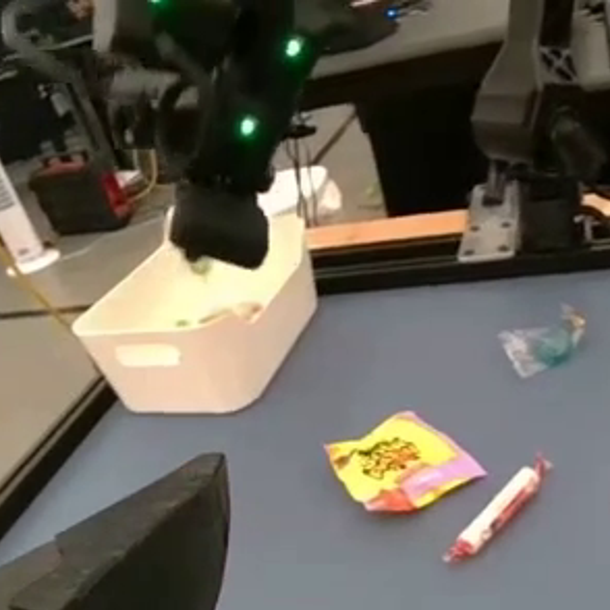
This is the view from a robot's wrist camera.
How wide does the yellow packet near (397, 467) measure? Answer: 7.2cm
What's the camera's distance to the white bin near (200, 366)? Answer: 49.0cm
